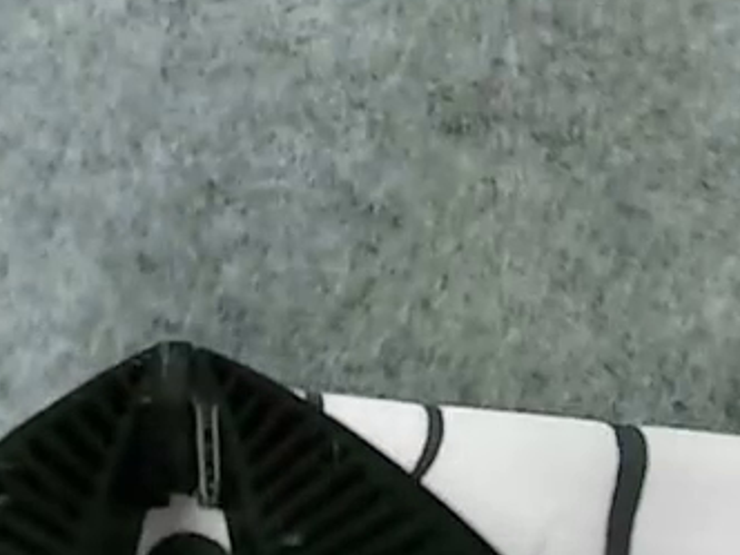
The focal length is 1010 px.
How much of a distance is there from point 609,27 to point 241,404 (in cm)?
7.3

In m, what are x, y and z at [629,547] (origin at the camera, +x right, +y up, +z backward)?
(0.033, -0.034, -0.139)

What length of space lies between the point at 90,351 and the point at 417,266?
46 millimetres

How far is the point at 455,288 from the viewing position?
142mm

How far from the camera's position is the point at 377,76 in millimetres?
138

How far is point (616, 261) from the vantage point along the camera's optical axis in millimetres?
145

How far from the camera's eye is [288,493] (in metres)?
0.102

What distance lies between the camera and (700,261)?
0.482ft

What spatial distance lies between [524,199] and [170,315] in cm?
5.1

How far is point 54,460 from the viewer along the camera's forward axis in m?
0.104

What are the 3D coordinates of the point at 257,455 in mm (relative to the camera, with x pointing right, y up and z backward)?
(-12, -19, -108)

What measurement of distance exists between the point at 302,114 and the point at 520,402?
0.049m

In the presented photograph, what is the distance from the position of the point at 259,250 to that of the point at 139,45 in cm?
3.2

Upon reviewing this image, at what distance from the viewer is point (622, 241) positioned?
0.476 feet

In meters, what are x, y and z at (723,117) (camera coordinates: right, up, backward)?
(0.048, 0.022, -0.146)

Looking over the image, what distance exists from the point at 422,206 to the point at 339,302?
1.7 centimetres

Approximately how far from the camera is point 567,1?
141mm

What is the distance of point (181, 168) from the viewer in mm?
134
